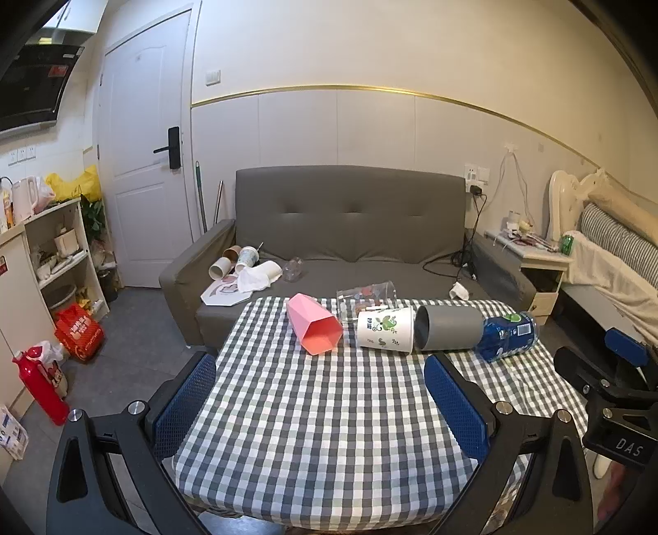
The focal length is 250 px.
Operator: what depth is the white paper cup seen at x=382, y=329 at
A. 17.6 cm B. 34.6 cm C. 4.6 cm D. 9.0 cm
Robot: B
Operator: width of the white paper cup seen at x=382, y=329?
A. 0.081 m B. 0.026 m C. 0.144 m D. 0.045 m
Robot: A
